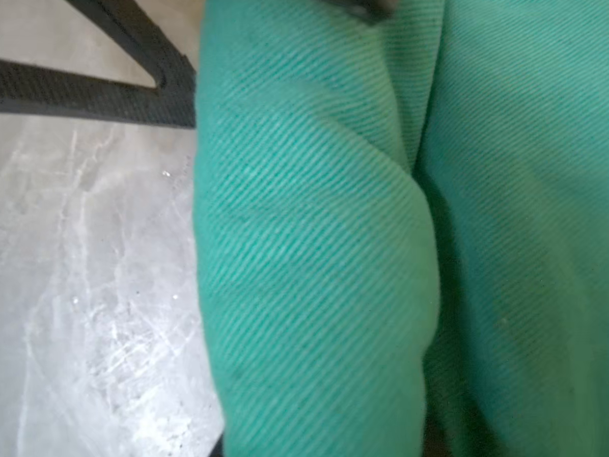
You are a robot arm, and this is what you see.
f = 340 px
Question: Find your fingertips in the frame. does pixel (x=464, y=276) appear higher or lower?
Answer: higher

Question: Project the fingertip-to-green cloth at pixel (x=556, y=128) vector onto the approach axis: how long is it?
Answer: 4.8 centimeters

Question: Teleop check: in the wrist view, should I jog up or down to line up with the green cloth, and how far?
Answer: up: 5.6 centimeters

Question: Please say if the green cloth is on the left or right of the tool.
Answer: right

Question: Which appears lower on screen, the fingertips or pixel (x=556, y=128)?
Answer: the fingertips

